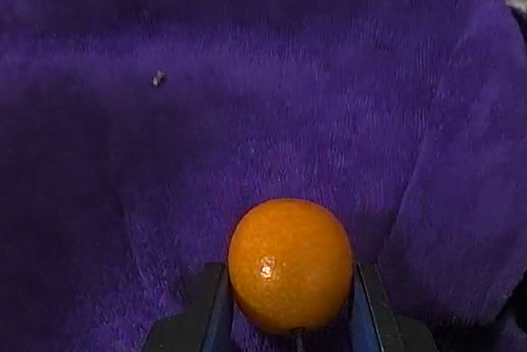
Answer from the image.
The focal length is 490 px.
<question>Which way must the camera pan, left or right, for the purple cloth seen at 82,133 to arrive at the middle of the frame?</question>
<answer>left</answer>
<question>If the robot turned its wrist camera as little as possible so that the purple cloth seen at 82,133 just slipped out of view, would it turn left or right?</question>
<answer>right</answer>
